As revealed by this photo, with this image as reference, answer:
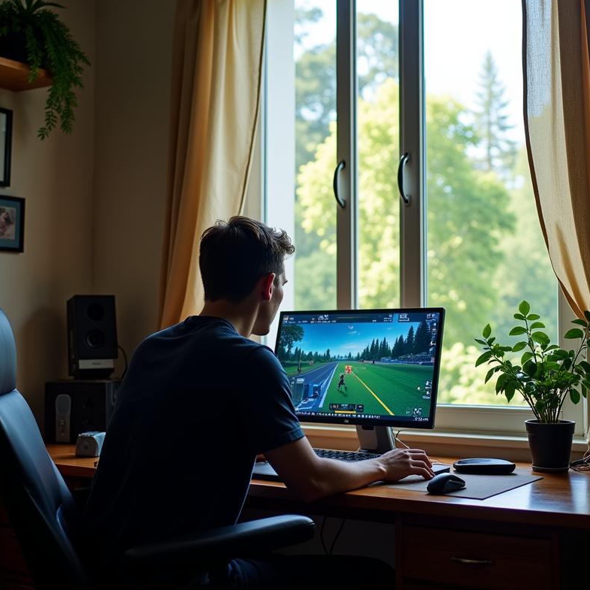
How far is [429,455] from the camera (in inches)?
110

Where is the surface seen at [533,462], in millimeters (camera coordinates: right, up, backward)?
(668, -470, -2381)

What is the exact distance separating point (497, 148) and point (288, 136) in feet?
2.73

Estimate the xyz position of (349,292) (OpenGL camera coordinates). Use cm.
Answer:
(19, 1, -304)

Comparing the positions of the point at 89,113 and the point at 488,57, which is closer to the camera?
the point at 488,57

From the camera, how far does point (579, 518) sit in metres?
1.77

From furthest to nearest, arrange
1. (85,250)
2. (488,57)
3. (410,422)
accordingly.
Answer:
(85,250) > (488,57) > (410,422)

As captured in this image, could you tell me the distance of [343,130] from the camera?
308 centimetres

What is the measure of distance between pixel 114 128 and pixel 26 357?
104 cm

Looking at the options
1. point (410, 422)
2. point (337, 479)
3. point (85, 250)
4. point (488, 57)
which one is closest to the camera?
point (337, 479)

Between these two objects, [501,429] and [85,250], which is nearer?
[501,429]

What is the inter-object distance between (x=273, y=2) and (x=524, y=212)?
1.31 m

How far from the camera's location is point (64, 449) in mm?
2939

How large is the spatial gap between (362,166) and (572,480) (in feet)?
5.37

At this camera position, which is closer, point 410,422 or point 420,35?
point 410,422

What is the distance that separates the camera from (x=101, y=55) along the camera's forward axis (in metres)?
3.69

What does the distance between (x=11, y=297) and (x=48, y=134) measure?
65 cm

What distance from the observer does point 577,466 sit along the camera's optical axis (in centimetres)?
242

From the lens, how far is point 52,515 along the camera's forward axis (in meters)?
1.61

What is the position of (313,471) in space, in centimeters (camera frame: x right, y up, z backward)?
(4, -39, -188)

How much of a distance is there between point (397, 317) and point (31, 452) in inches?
47.8

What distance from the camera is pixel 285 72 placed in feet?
11.2

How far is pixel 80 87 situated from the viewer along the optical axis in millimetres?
3439
